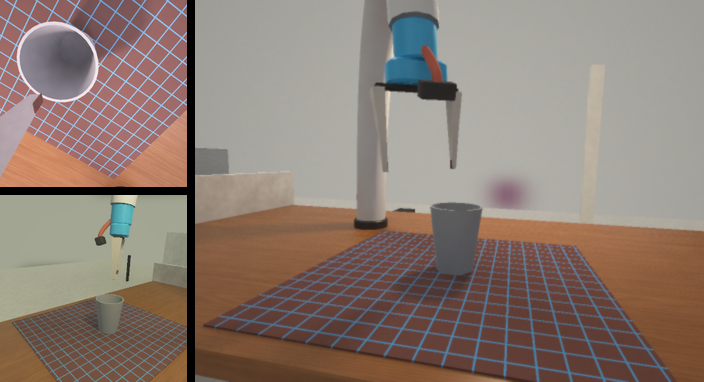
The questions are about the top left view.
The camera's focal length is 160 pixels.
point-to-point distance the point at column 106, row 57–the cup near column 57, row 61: 8cm
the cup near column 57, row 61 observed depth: 25cm
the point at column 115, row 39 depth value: 25cm
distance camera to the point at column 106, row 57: 26cm
